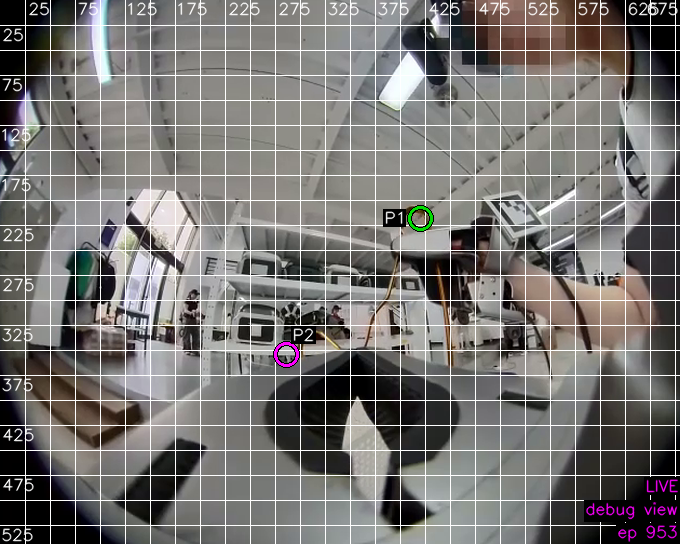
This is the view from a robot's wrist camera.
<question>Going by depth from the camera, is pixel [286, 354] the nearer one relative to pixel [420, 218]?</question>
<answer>yes</answer>
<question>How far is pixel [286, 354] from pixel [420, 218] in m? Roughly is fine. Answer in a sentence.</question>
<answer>As the crow flies, pixel [286, 354] to pixel [420, 218] is 2.8 m.</answer>
